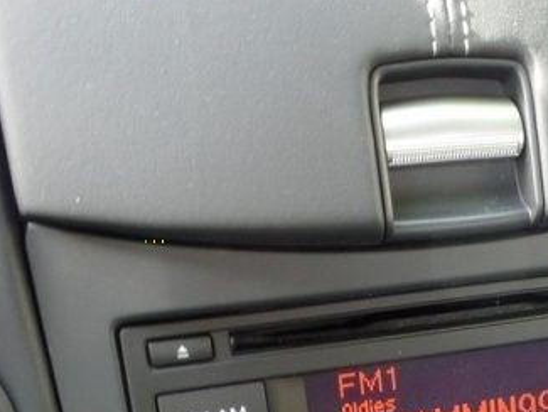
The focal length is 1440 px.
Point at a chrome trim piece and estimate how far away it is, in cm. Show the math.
Pixel: (451, 130)
Opposite edges: (383, 132), (523, 127)
Size in the image = √((523 − 383)² + (132 − 127)²) = 140 px
Actual size ≈ 4.0 cm
Depth = focal length × actual size ÷ size in the image = 1440 × 4.0 ÷ 140 = 41.1 cm
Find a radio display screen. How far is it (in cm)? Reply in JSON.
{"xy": [452, 399], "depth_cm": 43.7}
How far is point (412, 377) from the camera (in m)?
0.431
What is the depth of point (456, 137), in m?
0.412
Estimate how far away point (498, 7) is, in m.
0.409
